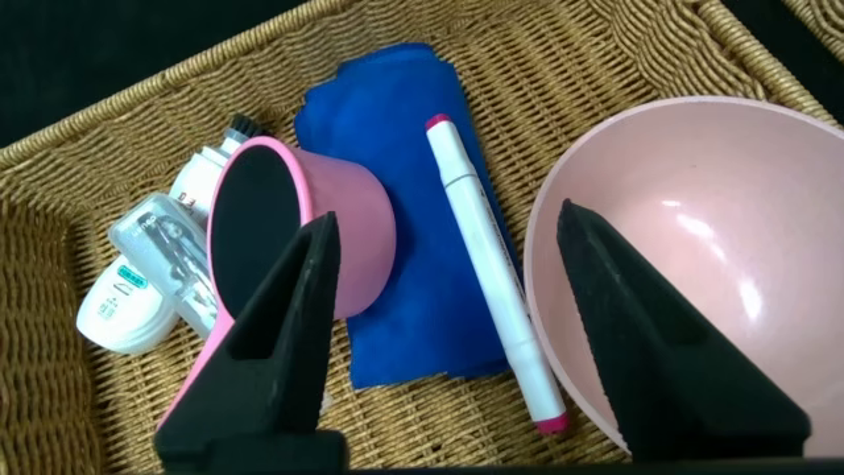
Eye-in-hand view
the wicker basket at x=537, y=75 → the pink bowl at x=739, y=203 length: 13.5 centimeters.
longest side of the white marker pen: 15.2 centimeters.
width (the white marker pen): 1.6 centimeters.
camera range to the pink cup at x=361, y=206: 18.8 centimeters.
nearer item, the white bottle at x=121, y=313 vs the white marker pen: The white marker pen.
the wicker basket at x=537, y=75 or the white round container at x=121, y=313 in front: The white round container.
